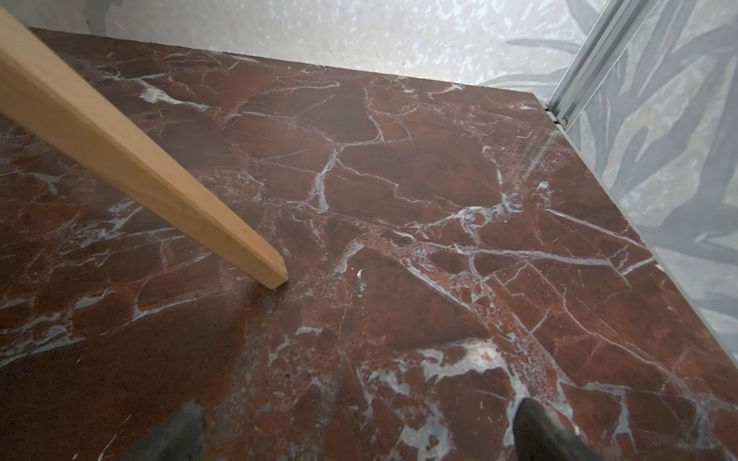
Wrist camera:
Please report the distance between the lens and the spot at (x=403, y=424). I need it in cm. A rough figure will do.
15 centimetres
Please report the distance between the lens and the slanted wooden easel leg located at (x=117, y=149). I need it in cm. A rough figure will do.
9 centimetres
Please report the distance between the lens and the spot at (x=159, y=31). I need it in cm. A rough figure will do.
36 centimetres
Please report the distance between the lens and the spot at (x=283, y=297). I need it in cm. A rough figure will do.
19 centimetres
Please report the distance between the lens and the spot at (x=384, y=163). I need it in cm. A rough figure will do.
28 centimetres
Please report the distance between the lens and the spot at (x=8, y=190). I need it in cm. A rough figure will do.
20 centimetres
